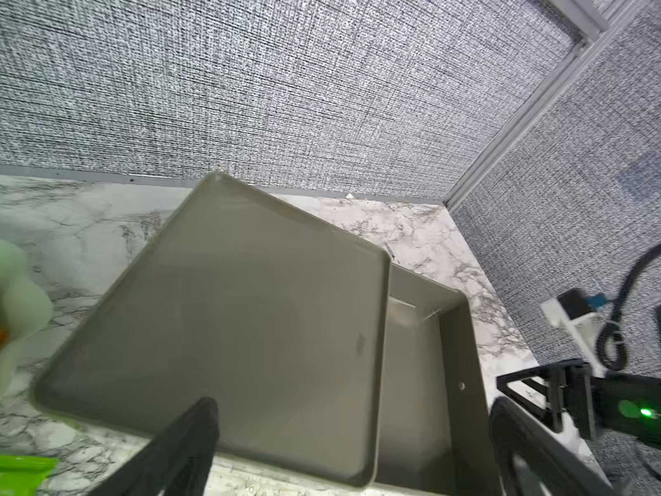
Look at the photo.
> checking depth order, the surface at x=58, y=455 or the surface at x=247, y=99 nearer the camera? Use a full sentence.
Of the surface at x=58, y=455 and the surface at x=247, y=99, the one in front from the camera's view is the surface at x=58, y=455.
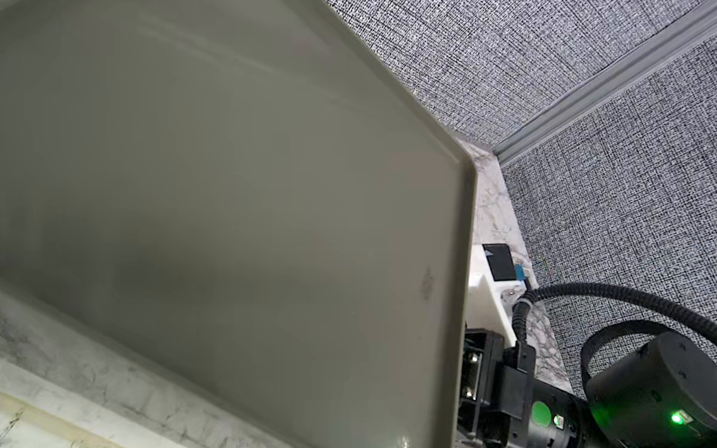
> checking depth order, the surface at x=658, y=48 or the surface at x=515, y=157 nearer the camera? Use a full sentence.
Of the surface at x=658, y=48 and the surface at x=515, y=157, the one in front from the camera's view is the surface at x=658, y=48.
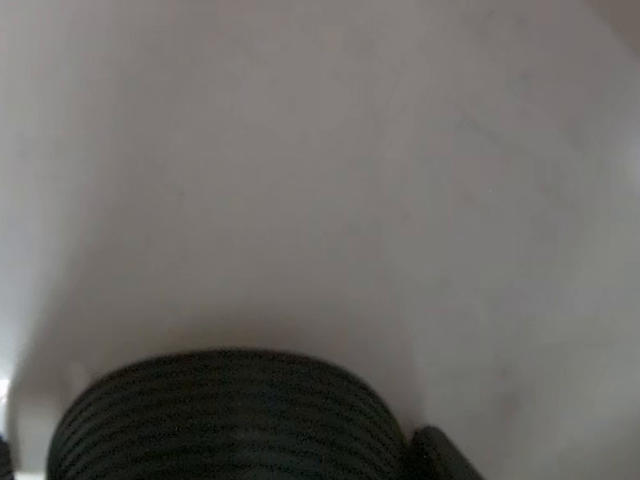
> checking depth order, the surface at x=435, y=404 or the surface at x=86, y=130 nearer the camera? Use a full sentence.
Of the surface at x=435, y=404 and the surface at x=86, y=130, the one in front from the camera's view is the surface at x=86, y=130.
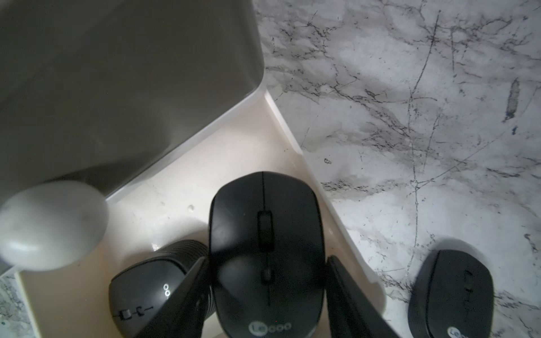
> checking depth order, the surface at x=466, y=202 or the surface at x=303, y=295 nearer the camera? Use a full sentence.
Of the surface at x=466, y=202 and the surface at x=303, y=295, the one in front from the camera's view is the surface at x=303, y=295.
